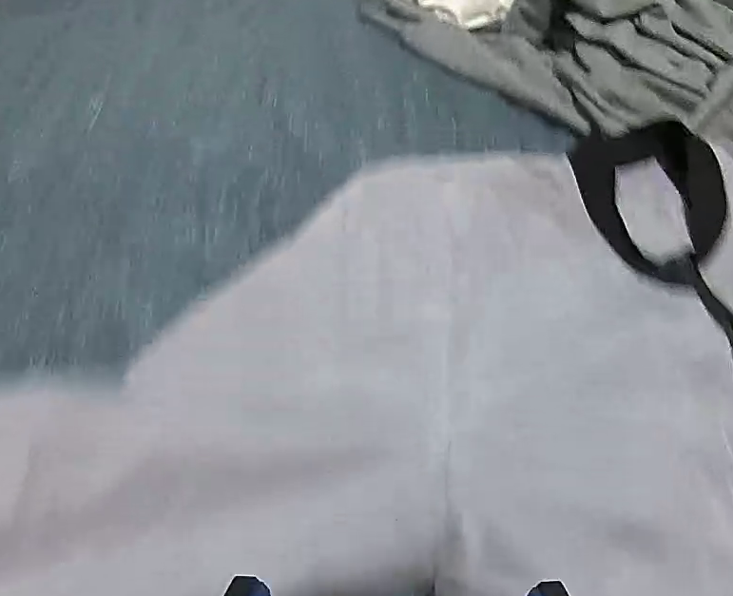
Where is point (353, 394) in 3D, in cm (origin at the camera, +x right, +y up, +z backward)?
(-0.6, -4.2, -25.7)

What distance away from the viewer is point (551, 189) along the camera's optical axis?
1.361 ft

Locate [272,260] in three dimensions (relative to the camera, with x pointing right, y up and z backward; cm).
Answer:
(-4.9, 2.0, -30.6)

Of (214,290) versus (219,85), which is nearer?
(214,290)

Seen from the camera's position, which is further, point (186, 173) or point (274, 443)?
point (186, 173)

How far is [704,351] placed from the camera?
0.343 metres

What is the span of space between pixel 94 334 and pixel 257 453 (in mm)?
127

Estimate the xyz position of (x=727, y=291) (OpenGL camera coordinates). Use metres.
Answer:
(0.266, 0.019, -0.381)

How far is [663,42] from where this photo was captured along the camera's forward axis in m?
0.555

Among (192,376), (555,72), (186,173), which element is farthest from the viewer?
(555,72)

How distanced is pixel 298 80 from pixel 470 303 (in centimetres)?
27.2

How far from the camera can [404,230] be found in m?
0.325

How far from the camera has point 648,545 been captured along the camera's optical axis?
0.253 metres

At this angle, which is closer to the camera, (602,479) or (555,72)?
(602,479)

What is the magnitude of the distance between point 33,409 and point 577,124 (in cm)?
48.0

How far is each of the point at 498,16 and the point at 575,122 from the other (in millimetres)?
197

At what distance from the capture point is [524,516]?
0.808 feet

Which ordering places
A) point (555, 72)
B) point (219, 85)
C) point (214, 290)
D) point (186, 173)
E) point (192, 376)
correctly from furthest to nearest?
point (555, 72) → point (219, 85) → point (186, 173) → point (214, 290) → point (192, 376)

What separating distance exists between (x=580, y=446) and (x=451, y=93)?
1.115ft

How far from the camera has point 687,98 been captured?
0.499 m

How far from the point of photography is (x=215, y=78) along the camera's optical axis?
461 mm

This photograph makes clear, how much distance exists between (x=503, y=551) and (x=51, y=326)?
26.0cm

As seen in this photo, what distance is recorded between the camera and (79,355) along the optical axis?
28.2cm
